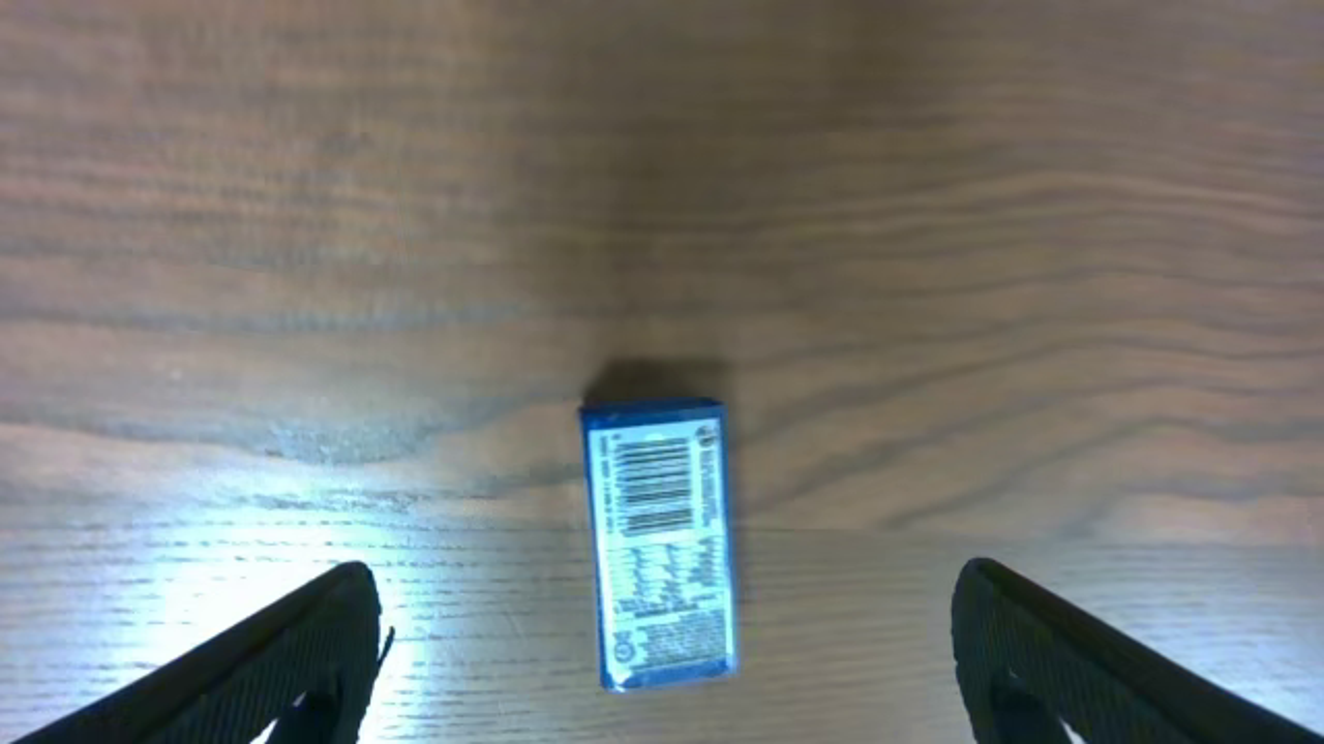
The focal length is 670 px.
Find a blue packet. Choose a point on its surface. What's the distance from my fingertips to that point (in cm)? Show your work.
Where the fingertips would meet: pixel (654, 615), depth ~ 9.5 cm
Blue packet: pixel (654, 441), depth ~ 17.6 cm
Forward = object depth - fingertip depth = 17.6 - 9.5 = 8.1 cm
Right of the fingertips ~ 0.0 cm
Down from the fingertips ~ -1.6 cm
Straight-line distance = sqrt(forward**2 + right**2 + down**2) = sqrt(8.1**2 + 0.0**2 + (-1.6)**2) = 8.3 cm
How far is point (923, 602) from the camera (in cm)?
22.2
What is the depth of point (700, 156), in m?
0.194
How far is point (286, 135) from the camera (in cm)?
17.5
